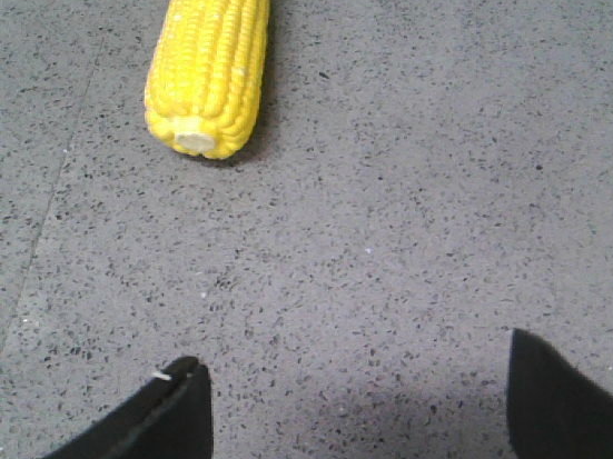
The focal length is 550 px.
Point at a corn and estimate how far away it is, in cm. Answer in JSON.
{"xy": [204, 83], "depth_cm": 24.0}
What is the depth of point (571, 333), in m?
0.240
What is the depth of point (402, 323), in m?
0.238
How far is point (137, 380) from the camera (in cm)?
22.0
